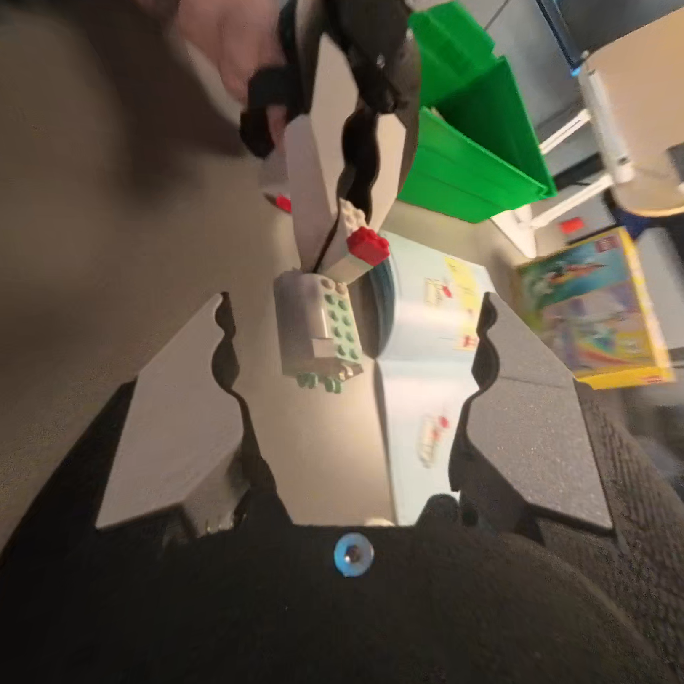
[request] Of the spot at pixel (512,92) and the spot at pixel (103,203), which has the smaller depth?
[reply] the spot at pixel (103,203)
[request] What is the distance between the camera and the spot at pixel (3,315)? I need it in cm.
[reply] 14.8cm
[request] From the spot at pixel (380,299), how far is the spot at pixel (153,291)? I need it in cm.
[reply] 16.6cm
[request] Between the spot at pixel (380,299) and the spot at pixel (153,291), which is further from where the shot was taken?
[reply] the spot at pixel (380,299)
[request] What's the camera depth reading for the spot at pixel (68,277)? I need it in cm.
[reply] 16.5cm
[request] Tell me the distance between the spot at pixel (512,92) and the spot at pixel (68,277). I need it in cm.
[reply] 52.7cm
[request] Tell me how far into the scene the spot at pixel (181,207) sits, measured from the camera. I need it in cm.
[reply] 20.6cm
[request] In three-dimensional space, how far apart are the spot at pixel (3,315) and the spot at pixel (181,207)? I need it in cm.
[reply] 10.1cm
